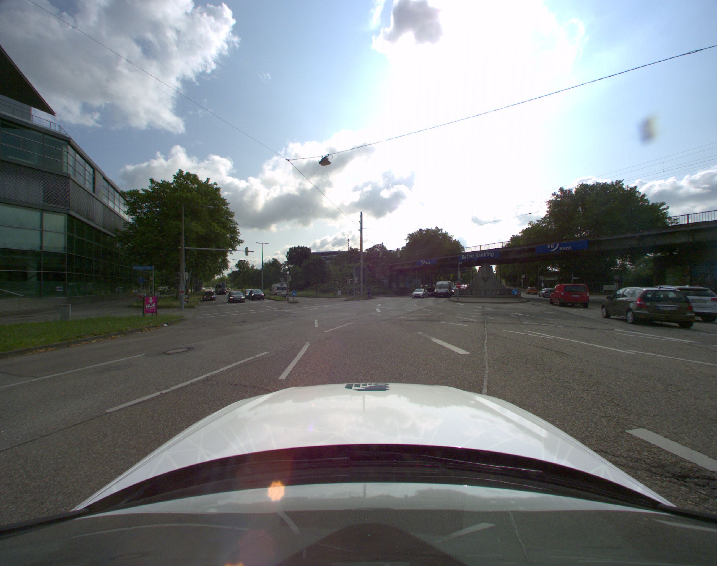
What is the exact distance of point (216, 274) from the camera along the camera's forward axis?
208 feet

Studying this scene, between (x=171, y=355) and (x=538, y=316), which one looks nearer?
(x=171, y=355)

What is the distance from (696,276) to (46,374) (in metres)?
40.1

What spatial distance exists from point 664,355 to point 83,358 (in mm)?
15367

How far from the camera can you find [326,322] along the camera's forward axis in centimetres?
1461

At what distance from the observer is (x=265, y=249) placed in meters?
52.6

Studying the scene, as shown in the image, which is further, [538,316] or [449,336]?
[538,316]

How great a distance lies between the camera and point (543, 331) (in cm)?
964

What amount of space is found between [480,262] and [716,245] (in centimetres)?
2102

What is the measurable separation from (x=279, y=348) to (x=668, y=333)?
530 inches

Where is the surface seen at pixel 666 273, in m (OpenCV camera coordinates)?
(30.42, -0.79, 26.92)

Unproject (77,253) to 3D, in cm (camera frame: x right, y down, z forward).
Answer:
(-3520, -342, 3305)

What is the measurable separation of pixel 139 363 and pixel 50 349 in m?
4.01

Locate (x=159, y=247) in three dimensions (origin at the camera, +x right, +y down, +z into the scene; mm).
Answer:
(-21767, -3613, 28666)

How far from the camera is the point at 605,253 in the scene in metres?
29.9

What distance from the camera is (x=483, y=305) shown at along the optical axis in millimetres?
26429

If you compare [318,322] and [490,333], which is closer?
[490,333]

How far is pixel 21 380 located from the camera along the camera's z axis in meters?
6.11

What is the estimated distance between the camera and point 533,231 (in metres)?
64.2

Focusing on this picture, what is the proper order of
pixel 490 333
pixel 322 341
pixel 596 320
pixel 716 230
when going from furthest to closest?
pixel 716 230 → pixel 596 320 → pixel 490 333 → pixel 322 341

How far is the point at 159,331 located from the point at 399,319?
12.0 m

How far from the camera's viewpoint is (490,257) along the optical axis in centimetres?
3676

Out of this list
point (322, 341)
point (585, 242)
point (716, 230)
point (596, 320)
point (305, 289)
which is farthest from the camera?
point (305, 289)
